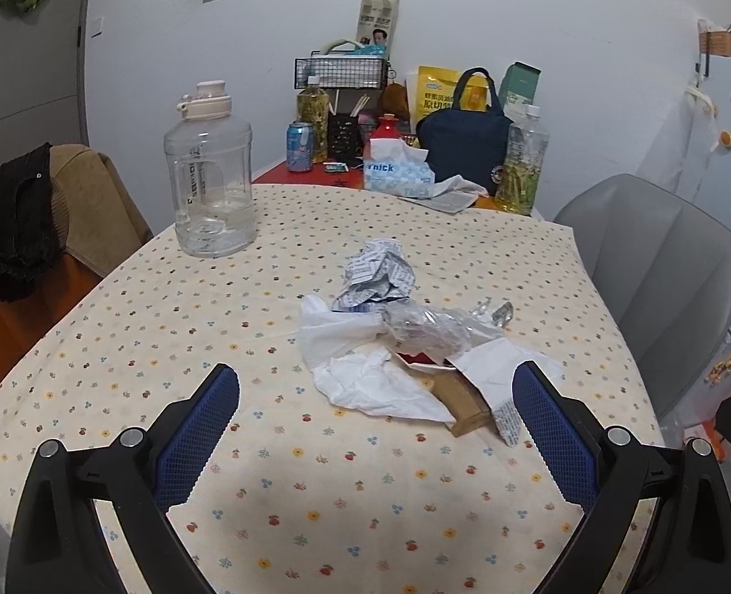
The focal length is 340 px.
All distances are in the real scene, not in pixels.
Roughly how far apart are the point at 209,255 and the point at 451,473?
0.384 meters

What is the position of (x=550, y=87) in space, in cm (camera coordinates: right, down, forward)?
(58.5, -64.8, 81.0)

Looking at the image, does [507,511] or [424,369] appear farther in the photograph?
[424,369]

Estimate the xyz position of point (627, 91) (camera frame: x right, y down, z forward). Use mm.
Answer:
(887, -668, 734)

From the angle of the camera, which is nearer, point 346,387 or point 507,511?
point 507,511

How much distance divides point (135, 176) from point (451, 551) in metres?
1.671

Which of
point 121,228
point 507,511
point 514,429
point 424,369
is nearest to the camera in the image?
point 507,511

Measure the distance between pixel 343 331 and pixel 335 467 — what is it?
11.6cm

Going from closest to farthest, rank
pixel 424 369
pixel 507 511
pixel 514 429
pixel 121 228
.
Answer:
pixel 507 511 → pixel 514 429 → pixel 424 369 → pixel 121 228

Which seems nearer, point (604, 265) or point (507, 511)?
point (507, 511)

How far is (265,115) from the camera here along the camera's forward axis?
100.6 cm

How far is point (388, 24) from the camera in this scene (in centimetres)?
73.6

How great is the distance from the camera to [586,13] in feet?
2.041

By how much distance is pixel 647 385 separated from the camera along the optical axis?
476mm

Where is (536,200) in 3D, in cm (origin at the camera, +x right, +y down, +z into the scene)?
(59.0, -32.4, 104.2)

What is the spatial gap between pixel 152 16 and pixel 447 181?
1.339 m

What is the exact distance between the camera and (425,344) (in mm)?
266

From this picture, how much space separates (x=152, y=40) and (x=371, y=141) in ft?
3.737

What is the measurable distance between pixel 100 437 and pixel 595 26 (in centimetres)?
143.3

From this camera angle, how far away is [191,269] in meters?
0.401

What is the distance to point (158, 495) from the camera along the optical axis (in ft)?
0.189

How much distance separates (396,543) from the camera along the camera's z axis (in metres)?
0.174

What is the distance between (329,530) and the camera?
18.0 centimetres
